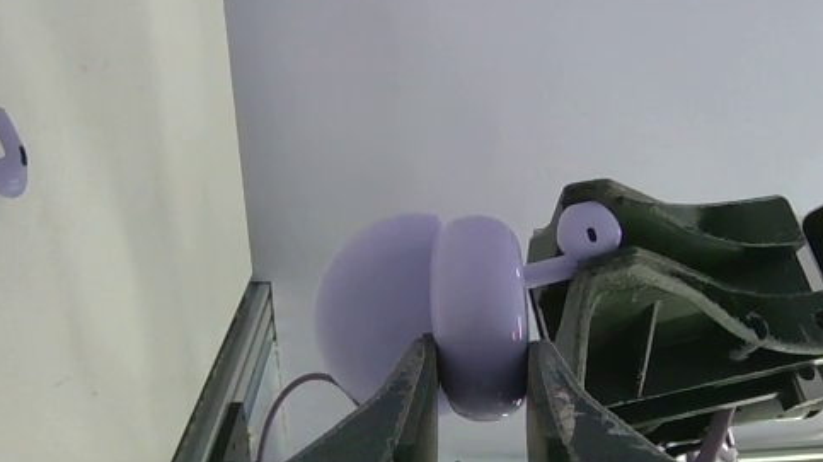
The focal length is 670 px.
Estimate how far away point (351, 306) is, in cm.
15.4
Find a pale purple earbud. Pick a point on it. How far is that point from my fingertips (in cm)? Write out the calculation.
Where the fingertips would meet: at (482, 347), depth: about 14.9 cm
Pale purple earbud: at (2, 173), depth: about 23.8 cm
Forward = object depth - fingertip depth = 23.8 - 14.9 = 8.9 cm
Right of the fingertips: about -17.5 cm
Down from the fingertips: about -5.1 cm
Straight-line distance = sqrt(forward^2 + right^2 + down^2) = sqrt(8.9^2 + (-17.5)^2 + (-5.1)^2) = 20.3 cm
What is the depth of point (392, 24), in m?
0.676
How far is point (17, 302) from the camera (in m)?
0.260
